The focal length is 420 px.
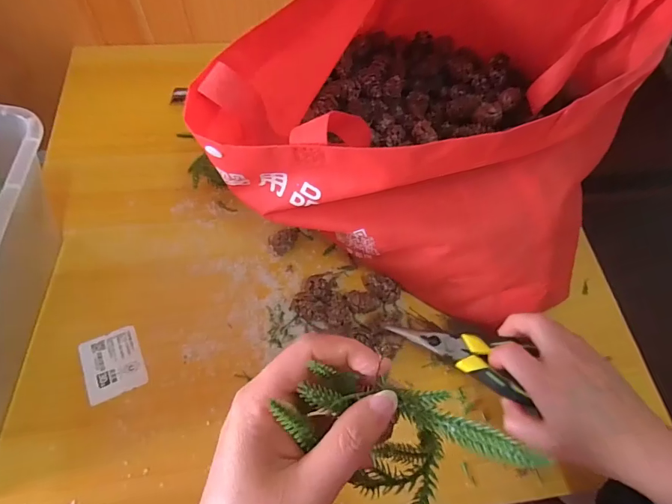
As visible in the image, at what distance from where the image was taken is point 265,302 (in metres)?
0.403

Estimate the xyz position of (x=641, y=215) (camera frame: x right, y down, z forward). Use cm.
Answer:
(54.8, -6.5, 73.7)

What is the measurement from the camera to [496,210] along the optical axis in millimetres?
335

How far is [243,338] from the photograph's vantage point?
387mm

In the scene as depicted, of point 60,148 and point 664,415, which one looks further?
point 60,148

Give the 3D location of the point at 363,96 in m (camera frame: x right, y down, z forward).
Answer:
(0.030, -0.165, 0.447)

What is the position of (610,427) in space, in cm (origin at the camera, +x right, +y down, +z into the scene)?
(18.5, 11.8, 27.3)

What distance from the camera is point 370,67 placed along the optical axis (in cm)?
46.1

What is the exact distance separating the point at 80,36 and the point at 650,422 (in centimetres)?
74.8

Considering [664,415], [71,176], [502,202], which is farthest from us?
[71,176]

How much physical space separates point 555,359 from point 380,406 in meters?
0.192

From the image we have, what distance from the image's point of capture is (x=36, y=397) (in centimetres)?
35.6

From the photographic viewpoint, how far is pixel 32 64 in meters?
0.602

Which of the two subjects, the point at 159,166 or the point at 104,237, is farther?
the point at 159,166

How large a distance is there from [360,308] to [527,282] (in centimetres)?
15.0

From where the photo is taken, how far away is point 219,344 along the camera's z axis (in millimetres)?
384

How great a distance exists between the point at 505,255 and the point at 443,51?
26.1cm

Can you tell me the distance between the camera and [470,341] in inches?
14.07

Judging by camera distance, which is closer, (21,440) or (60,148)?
(21,440)

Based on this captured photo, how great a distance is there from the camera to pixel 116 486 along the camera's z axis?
0.325 metres

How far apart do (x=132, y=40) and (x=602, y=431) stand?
690 millimetres

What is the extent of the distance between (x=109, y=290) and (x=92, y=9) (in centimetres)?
38.3

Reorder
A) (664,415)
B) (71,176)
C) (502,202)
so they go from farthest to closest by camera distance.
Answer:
(71,176), (664,415), (502,202)
